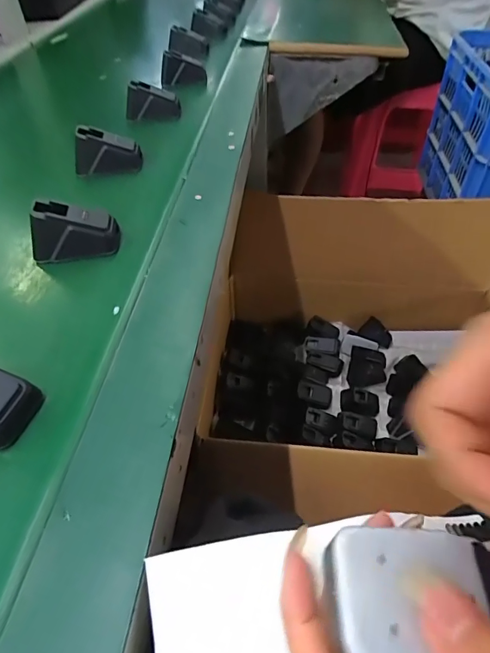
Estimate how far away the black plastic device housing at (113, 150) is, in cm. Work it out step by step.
Edge pixels: (75, 151), (141, 151)
Physical size ≈ 7.2 cm
Apparent size = 141 - 75 = 66 px
Focal length ≈ 430 px
Depth = focal length · physical size / apparent size = 430 · 7.2 / 66 = 46.9 cm
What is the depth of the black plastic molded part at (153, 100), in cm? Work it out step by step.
Edge pixels: (126, 101), (179, 102)
Physical size ≈ 6.9 cm
Apparent size = √((179 - 126)² + (102 - 101)²) = 53 px
Depth = focal length · physical size / apparent size = 430 · 6.9 / 53 = 56.0 cm
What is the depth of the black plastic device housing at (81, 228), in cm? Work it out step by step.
Edge pixels: (30, 233), (121, 233)
Physical size ≈ 7.5 cm
Apparent size = 121 - 30 = 91 px
Depth = focal length · physical size / apparent size = 430 · 7.5 / 91 = 35.4 cm
